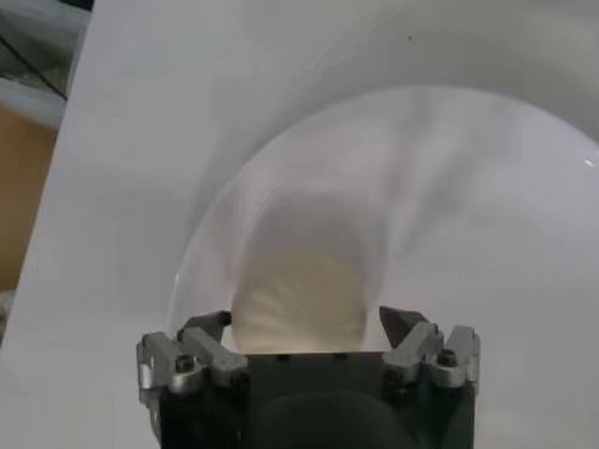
- Estimate how far from the lens the spot at pixel (322,44) is. (in mm) Return JSON.
- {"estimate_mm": 266}
- The plate near (510,245) — depth (mm)? Return JSON.
- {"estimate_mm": 258}
- Need depth of the spot at pixel (78,283) from the camera. (in mm) Return JSON.
- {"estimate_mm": 257}
- For this image, is the spot at pixel (498,177) less than 100 mm away from the camera? Return JSON.
- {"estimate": false}
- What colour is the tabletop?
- The tabletop is white.
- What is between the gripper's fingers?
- A pale, rounded object.
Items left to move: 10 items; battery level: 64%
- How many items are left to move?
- 10 items.
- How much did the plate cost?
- Can't tell from the photo.
